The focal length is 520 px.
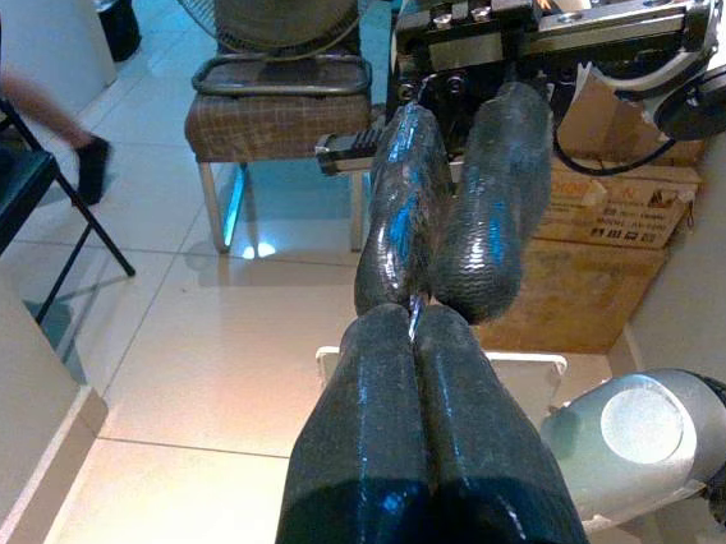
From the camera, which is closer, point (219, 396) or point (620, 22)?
point (620, 22)

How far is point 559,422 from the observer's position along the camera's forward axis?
0.360 meters

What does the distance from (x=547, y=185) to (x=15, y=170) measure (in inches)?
41.39

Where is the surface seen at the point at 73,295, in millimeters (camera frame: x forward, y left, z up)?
(1125, 634, -52)

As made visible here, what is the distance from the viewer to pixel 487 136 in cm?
13.7

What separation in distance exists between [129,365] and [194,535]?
365 millimetres

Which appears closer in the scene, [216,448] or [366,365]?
[366,365]

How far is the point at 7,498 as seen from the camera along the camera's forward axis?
77.0 centimetres

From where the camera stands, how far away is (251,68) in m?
1.121

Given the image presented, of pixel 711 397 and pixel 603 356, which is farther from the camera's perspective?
pixel 603 356

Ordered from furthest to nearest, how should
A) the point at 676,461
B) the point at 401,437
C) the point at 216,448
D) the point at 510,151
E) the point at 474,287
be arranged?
the point at 216,448 → the point at 676,461 → the point at 510,151 → the point at 474,287 → the point at 401,437

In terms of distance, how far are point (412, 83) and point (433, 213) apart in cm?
6.3

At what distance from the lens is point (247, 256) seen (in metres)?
1.273

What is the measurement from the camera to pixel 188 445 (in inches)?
36.56

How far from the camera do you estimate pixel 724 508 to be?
11.89 inches

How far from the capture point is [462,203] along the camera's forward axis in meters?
0.118

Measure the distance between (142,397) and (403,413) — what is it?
3.405ft

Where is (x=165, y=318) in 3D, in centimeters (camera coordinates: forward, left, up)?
(111.3, 42.7, -10.1)

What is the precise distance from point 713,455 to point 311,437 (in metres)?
0.319

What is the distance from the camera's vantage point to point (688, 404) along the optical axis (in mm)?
303

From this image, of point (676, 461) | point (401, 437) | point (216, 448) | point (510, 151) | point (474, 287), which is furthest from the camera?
point (216, 448)

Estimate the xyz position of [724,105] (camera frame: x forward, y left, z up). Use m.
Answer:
(0.257, -0.178, 0.082)

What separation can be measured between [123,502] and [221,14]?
3.198 feet
